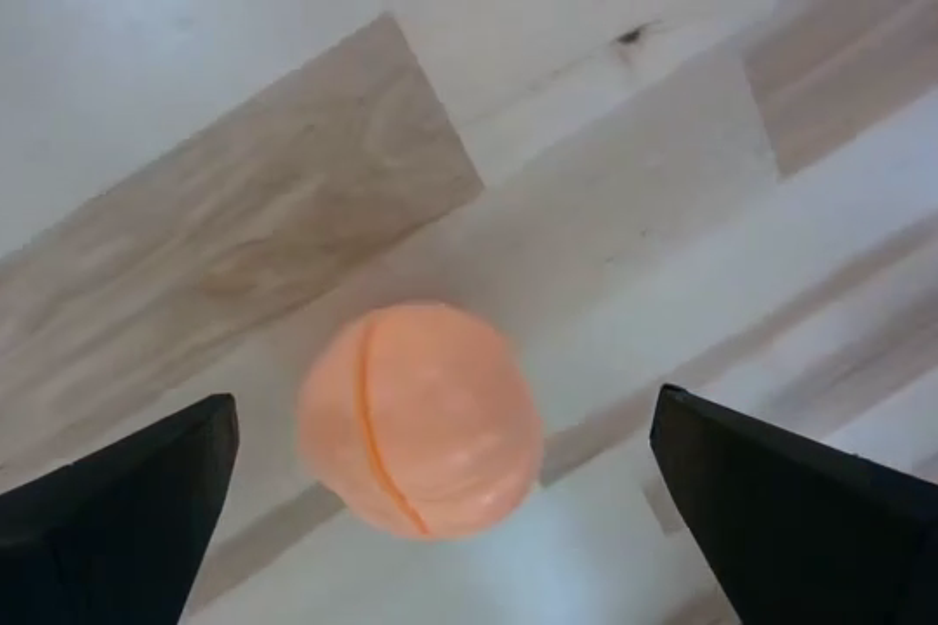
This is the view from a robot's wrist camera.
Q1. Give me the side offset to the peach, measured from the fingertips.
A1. 4mm left, roughly.

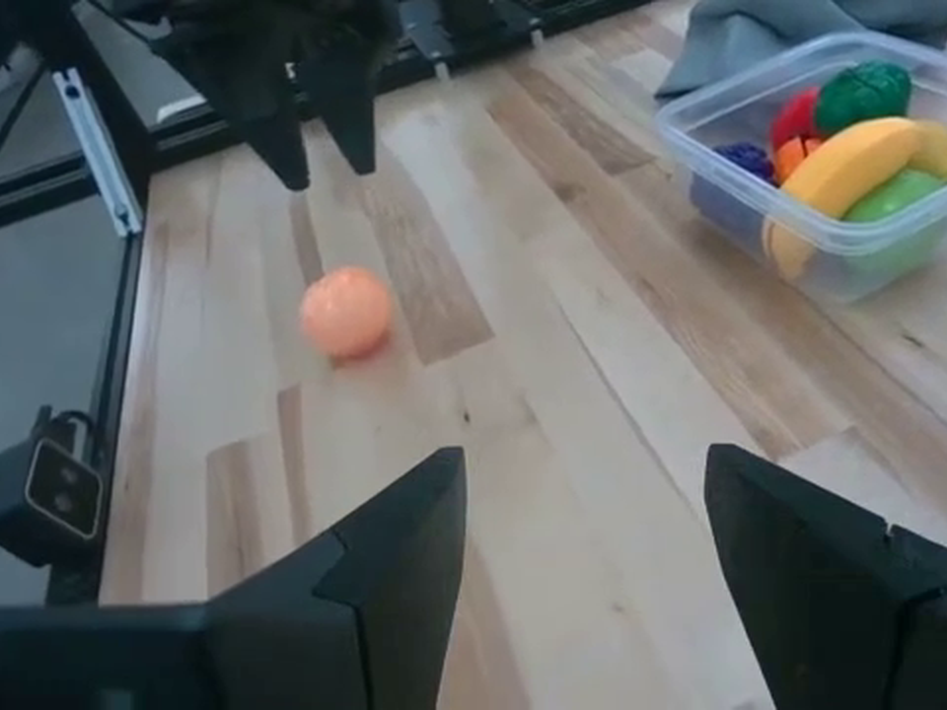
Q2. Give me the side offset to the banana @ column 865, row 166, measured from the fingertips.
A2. 161mm right, roughly.

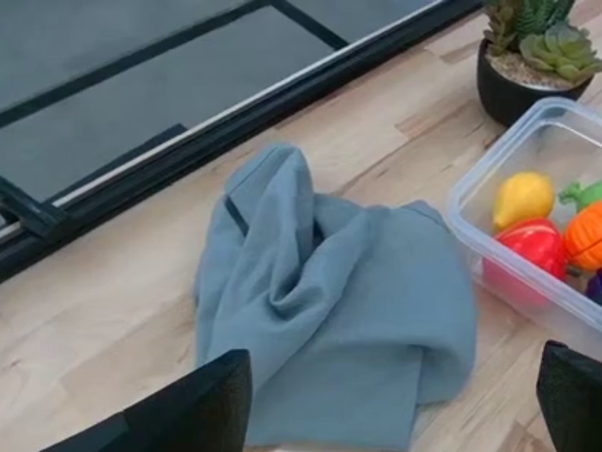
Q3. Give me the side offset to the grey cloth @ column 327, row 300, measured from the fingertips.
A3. 21mm left, roughly.

